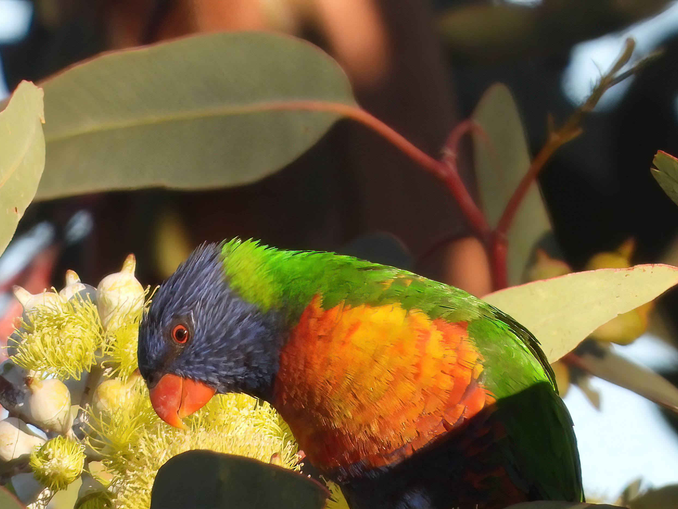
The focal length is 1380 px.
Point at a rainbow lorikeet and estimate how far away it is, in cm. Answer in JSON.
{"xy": [367, 377], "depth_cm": 47.8}
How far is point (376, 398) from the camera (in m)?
0.477
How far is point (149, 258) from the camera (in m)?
0.678
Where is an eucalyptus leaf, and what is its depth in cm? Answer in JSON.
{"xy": [173, 115], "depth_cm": 52.6}
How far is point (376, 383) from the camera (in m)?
0.477
